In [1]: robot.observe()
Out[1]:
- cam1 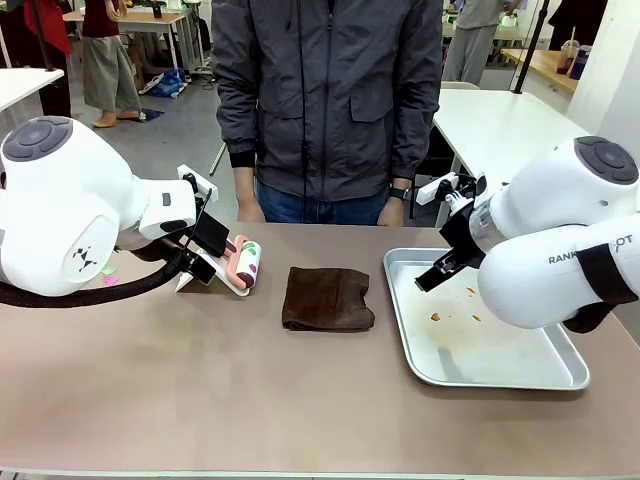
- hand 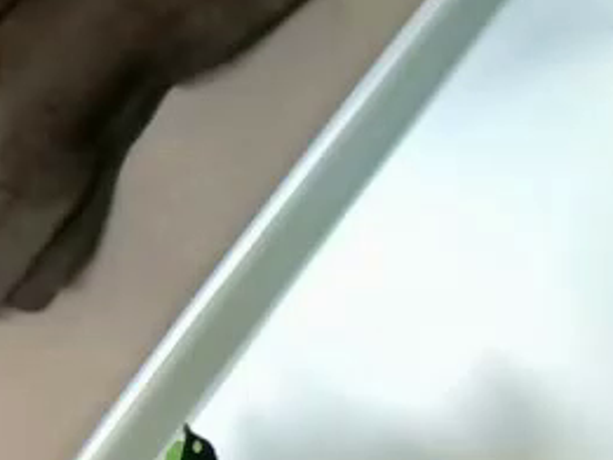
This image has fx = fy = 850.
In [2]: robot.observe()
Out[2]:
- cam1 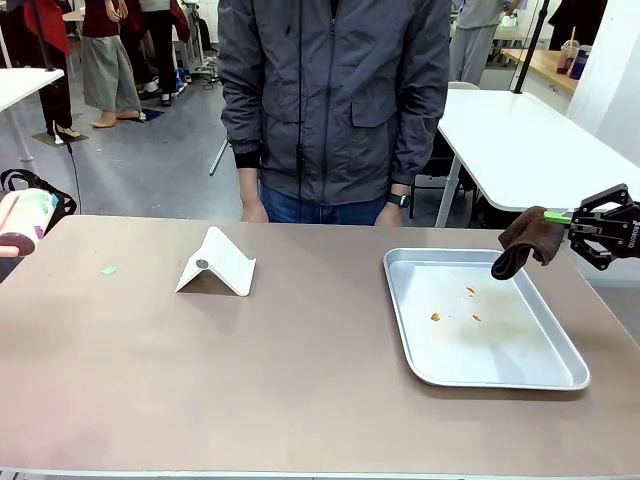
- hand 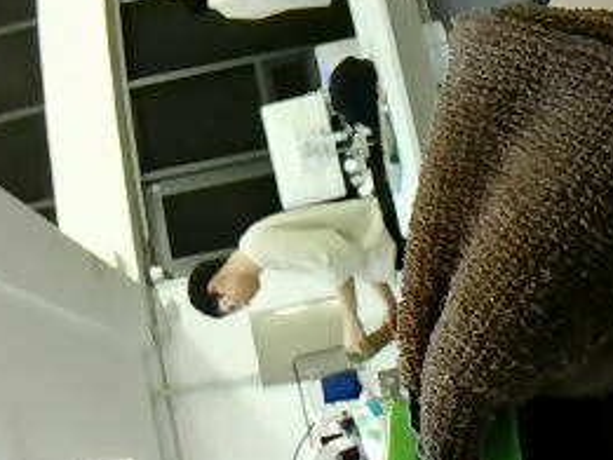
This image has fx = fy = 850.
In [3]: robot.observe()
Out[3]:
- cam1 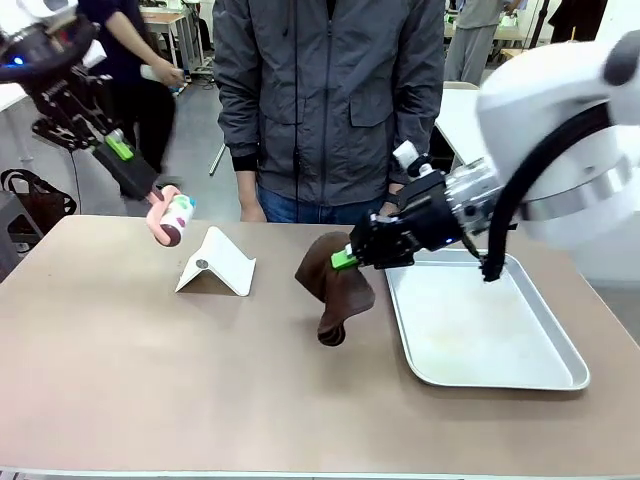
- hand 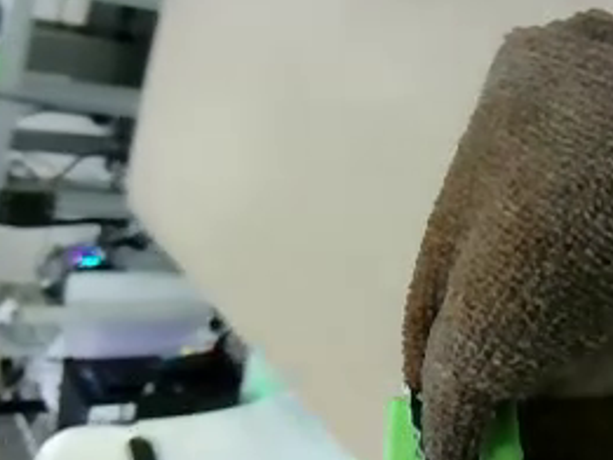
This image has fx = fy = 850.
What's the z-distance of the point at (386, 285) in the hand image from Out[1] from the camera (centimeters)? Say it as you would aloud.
twenty-five centimetres

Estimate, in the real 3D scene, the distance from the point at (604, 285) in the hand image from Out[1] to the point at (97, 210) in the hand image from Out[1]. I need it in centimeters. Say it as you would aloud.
sixteen centimetres

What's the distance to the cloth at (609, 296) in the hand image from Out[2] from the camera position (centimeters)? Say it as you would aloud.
twelve centimetres

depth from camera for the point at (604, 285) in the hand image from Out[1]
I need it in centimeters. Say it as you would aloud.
twenty-five centimetres

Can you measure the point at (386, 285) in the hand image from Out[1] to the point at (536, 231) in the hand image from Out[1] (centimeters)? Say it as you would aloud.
five centimetres

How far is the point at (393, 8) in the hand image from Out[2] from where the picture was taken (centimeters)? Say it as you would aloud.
one hundred ninety-six centimetres

